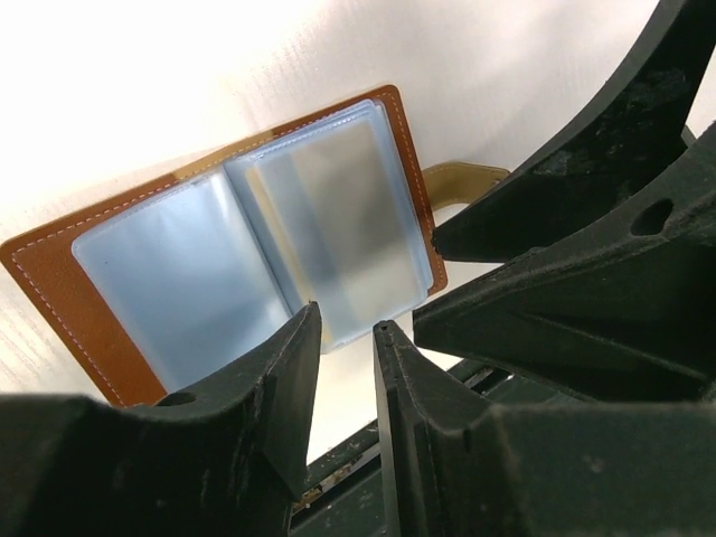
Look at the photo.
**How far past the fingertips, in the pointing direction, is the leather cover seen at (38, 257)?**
22 mm.

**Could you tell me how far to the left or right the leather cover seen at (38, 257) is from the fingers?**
Left 108 mm.

